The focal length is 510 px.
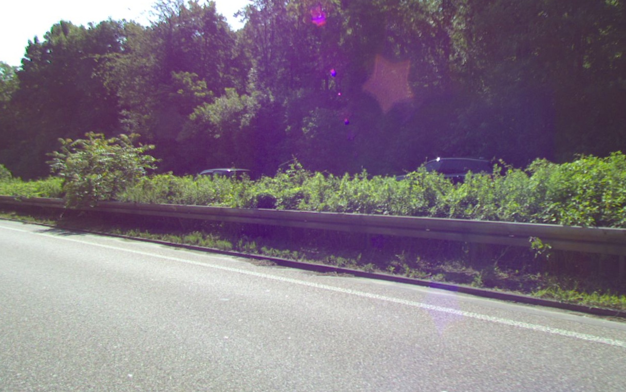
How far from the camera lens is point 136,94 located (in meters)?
51.2

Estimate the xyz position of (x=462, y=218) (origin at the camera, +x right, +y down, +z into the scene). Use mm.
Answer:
(2239, 327, 7514)

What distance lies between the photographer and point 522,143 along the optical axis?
76.6 ft

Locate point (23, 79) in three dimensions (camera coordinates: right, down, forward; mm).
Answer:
(-38001, -14963, 70533)

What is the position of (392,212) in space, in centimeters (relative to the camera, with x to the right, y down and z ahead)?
(133, 27, 849)

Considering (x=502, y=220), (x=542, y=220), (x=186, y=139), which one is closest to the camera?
(x=542, y=220)

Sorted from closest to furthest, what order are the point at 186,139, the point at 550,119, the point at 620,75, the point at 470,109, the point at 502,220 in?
1. the point at 502,220
2. the point at 620,75
3. the point at 550,119
4. the point at 470,109
5. the point at 186,139

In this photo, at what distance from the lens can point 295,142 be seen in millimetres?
33590

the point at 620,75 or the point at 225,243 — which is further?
the point at 620,75

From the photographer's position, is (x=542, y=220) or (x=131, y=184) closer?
(x=542, y=220)

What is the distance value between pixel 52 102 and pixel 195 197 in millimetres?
65250

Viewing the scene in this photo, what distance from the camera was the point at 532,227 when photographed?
251 inches

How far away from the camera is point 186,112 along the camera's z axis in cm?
4708

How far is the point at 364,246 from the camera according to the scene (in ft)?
29.8

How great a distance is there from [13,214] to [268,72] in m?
27.6

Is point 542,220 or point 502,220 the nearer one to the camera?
point 542,220

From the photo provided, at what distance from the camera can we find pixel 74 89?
69739 mm

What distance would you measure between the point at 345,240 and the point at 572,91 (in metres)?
18.2

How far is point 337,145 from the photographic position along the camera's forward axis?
101ft

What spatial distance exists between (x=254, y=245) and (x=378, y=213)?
2.85m

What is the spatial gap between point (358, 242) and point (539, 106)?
17604 mm

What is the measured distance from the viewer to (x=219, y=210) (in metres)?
11.5

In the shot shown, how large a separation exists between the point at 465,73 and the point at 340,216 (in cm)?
2192
